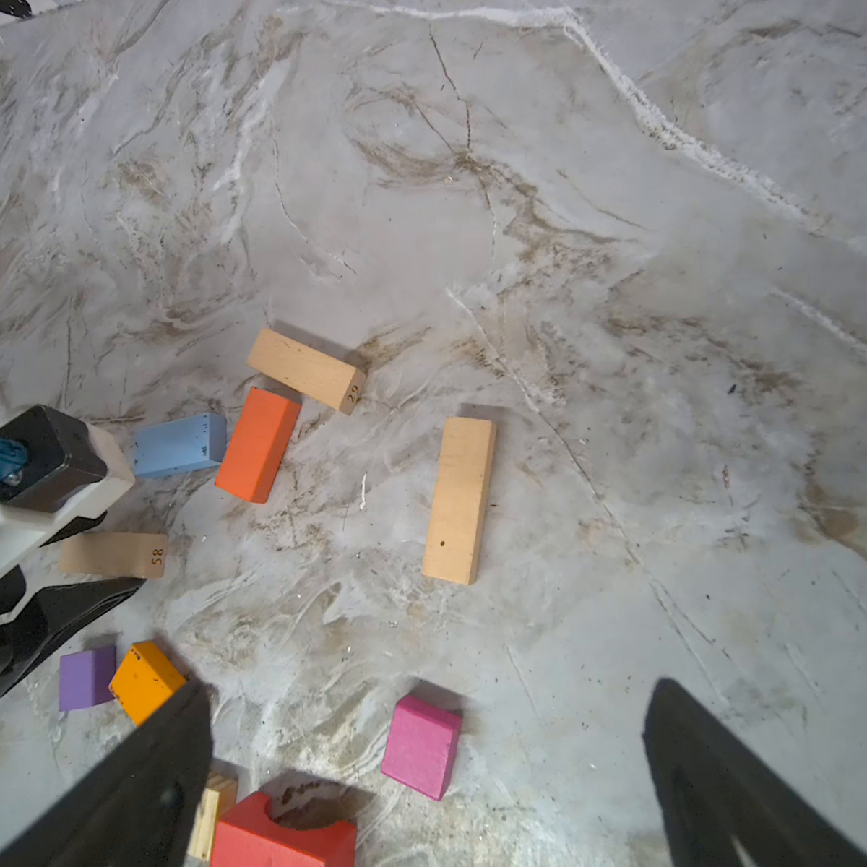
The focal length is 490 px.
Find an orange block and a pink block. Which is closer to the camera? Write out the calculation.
Orange block: at (264, 428), depth ~ 28.6 cm
Pink block: at (423, 742), depth ~ 22.0 cm
Depths: 22.0 < 28.6
Closer to the camera: pink block
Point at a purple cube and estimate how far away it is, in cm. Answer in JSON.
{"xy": [86, 670], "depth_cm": 29.3}
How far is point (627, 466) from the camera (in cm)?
23.0
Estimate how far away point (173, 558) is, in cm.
30.7
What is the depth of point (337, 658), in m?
0.257
